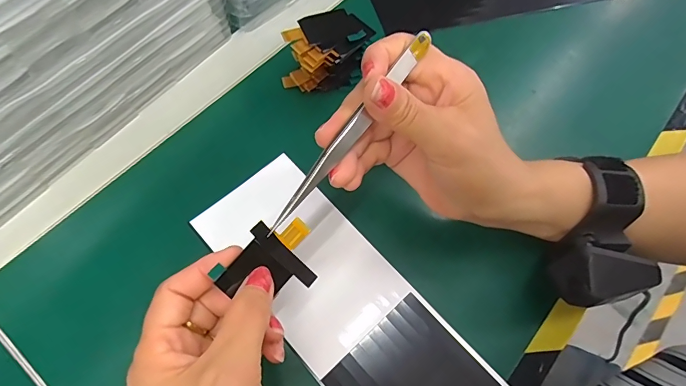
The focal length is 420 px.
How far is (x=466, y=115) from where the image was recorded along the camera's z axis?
0.706 ft

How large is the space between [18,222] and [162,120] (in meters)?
0.118

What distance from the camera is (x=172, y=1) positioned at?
294 mm

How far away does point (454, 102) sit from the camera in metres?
0.217

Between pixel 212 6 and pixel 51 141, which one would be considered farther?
pixel 212 6

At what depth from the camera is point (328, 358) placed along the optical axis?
0.256 meters

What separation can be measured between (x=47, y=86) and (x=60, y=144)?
0.045 m

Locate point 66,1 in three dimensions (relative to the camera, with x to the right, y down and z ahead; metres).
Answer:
(-0.157, -0.108, 0.235)

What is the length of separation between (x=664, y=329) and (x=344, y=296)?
3.514 feet

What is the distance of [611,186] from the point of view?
24.6 cm

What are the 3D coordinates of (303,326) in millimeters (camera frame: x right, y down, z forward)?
(-26, 85, 264)

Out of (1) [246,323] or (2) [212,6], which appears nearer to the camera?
(1) [246,323]

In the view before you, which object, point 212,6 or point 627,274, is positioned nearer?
point 627,274

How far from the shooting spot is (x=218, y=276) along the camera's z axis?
20.2 centimetres

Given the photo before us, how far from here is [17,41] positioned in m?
0.221

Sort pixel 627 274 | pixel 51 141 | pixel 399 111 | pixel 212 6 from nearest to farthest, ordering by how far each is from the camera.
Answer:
pixel 399 111
pixel 627 274
pixel 51 141
pixel 212 6

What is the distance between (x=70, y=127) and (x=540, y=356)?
346 mm

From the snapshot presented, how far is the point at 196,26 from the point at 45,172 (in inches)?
6.04

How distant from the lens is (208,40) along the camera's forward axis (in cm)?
34.3

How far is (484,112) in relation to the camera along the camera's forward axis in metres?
0.223

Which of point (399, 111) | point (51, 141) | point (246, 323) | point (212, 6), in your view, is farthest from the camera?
point (212, 6)

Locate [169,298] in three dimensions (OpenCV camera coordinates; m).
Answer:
(-0.082, 0.050, 0.194)

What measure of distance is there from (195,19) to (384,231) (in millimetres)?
218
